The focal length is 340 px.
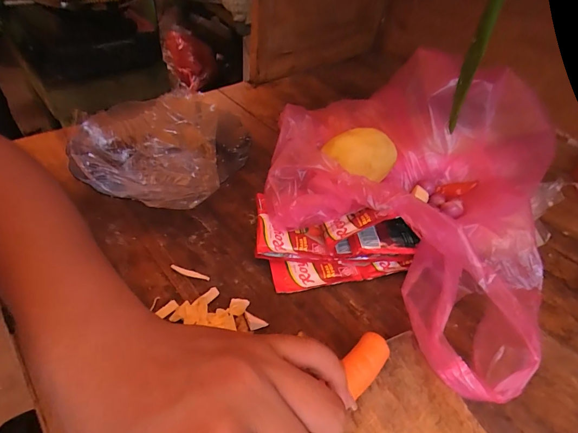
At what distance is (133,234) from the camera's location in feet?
1.04

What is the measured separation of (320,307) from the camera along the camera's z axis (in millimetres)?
286

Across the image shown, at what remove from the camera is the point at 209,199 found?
352mm

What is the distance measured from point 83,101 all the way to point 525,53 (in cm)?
114.0

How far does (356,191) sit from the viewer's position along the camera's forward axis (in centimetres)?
30.0

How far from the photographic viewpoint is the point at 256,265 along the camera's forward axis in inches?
12.04

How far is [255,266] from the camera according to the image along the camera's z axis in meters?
0.31

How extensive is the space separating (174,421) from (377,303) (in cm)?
20.0

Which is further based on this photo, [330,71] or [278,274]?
[330,71]

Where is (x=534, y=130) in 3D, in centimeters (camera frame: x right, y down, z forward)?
(24.4, -8.5, 34.1)

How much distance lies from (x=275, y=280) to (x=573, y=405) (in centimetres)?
23.7

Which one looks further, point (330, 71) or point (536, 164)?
point (330, 71)

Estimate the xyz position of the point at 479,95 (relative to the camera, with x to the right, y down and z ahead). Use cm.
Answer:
(19.2, -12.2, 34.8)

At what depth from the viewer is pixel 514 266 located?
0.889 ft

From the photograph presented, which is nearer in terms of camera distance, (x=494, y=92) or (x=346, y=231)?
(x=346, y=231)

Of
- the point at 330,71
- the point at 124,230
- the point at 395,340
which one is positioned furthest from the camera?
the point at 330,71

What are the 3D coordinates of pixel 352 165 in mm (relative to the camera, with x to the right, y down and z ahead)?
(60, -47, 322)

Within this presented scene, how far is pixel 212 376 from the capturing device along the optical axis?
14.5 cm

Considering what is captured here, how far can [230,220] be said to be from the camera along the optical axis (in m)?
0.34

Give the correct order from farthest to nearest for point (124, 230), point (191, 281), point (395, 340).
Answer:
point (124, 230) → point (191, 281) → point (395, 340)

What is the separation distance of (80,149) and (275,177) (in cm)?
20.0

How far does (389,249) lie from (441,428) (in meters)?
0.14

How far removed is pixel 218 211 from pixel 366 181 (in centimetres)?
15.1
